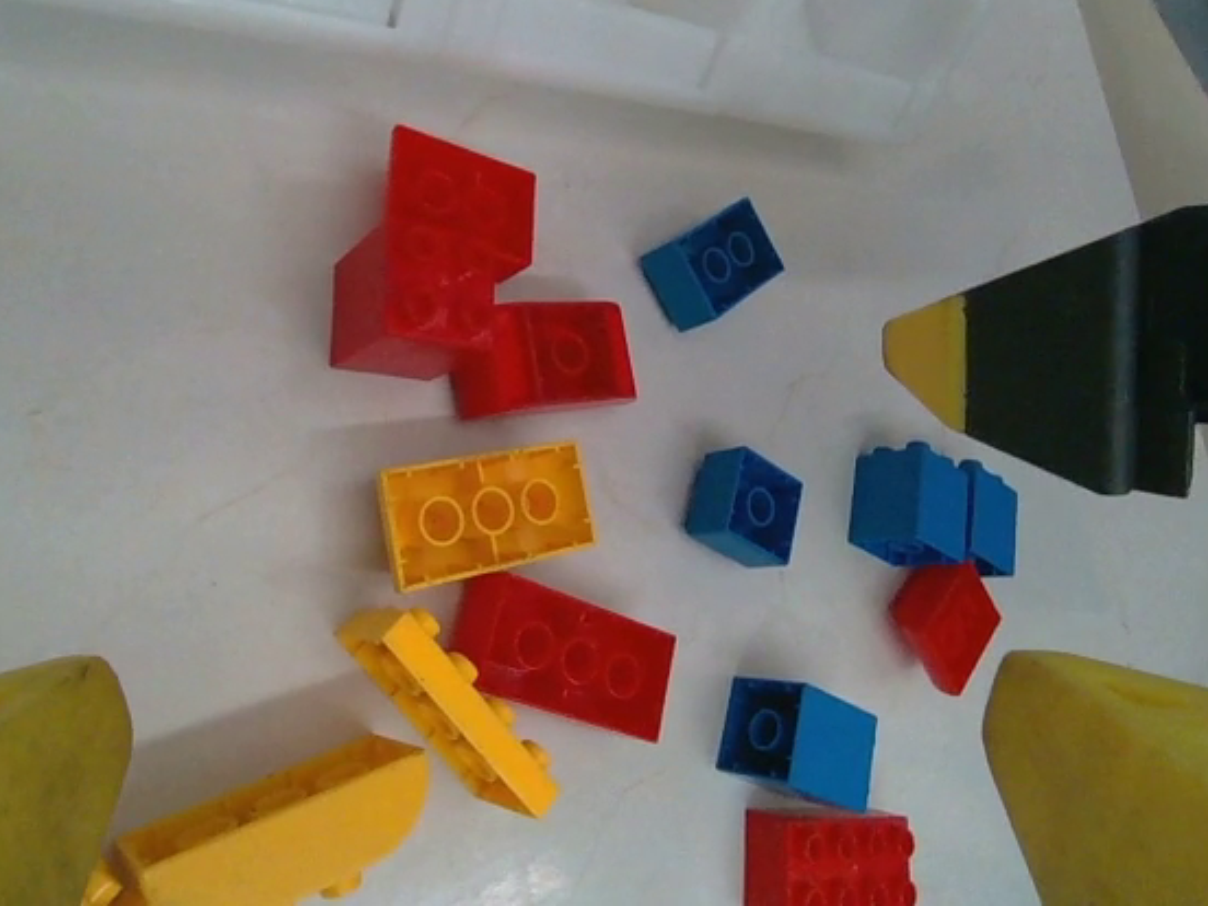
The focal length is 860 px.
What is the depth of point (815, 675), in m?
0.323
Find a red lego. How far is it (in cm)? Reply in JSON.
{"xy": [944, 611], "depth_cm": 33.9}
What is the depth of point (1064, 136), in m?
0.556
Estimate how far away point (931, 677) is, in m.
0.340
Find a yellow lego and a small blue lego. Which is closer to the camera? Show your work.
Yellow lego: at (430, 681), depth ≈ 20.5 cm
Small blue lego: at (705, 270), depth ≈ 30.4 cm
Compare the depths: 20.5 < 30.4
Answer: yellow lego
